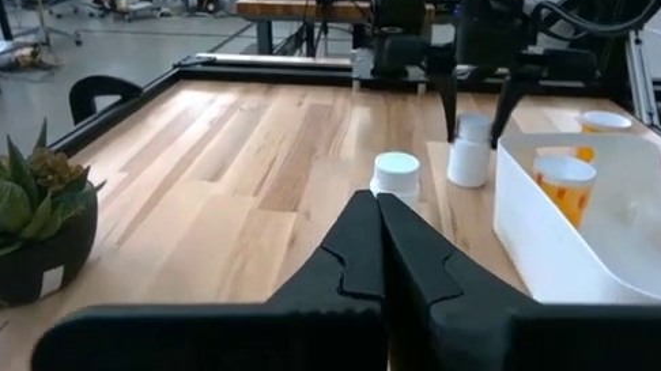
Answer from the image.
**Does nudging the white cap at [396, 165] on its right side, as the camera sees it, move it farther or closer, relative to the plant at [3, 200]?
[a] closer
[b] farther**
[a]

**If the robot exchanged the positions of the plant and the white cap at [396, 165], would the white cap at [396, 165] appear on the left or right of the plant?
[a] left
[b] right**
[a]

